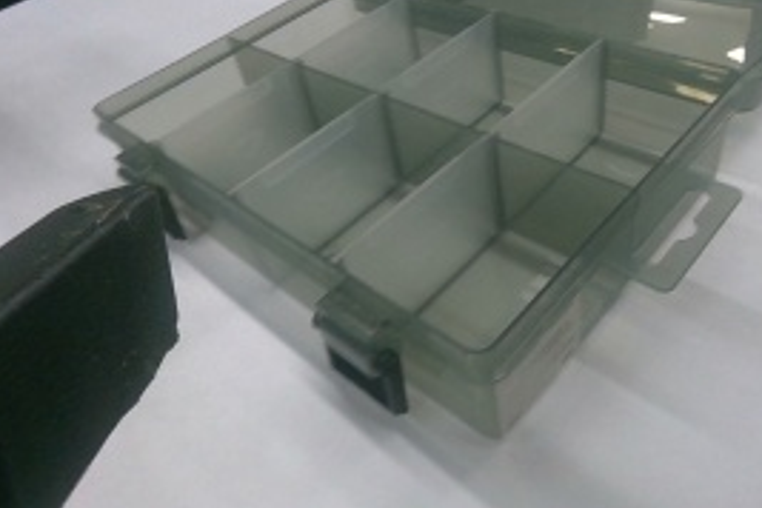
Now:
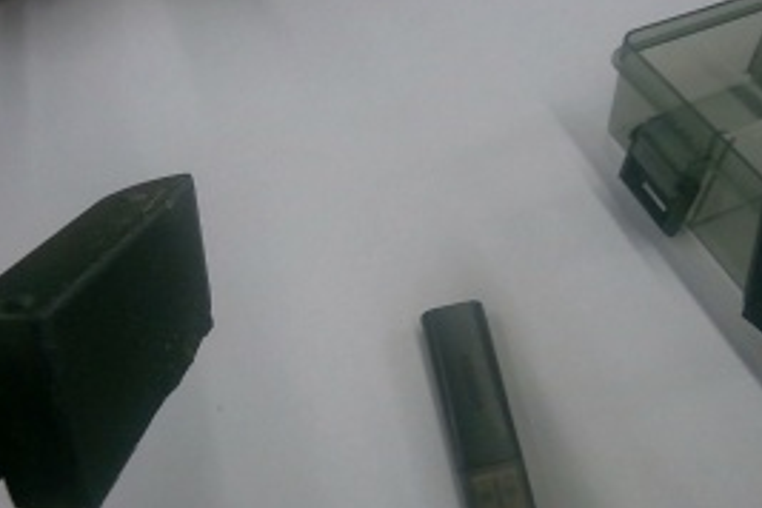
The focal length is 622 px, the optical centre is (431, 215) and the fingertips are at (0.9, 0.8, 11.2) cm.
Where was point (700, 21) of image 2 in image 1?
[166, 80]
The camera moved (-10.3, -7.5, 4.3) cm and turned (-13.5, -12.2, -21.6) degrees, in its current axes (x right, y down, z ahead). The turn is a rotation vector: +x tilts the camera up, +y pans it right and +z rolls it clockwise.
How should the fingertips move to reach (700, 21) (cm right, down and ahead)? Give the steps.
Match in image 1: (166, 80)
Lens distortion: small
Corrected for the turn = (166, 80) rotated by (13.5, 12.2, 21.6) degrees = (388, -139)
Disparity in x = 388 − 700 = -312 px
Pixels from centre = 388 − 431 = -43 px
Depth = (focal length × move right − pixels from centre × move ahead) ÷ disparity = (622 × (-10.3) − (-43) × 4.3) ÷ (-312) = (-6406.6 − (-184.9)) ÷ (-312) = -6221.7 ÷ (-312) = 19.9 cm
Right of the camera = (x − centre x) × depth ÷ focal length = (700 − 431) × 19.9 ÷ 622 = 8.6 cm
Down from the camera = (y − centre y) × depth ÷ focal length = (21 − 215) × 19.9 ÷ 622 = -6.2 cm
From the fingertips = (right, down, depth) − fingertips = (8.6, -6.2, 19.9) − (0.9, 0.8, 11.2) = (7.7, -7.0, 8.7) cm
Between the fingers? no
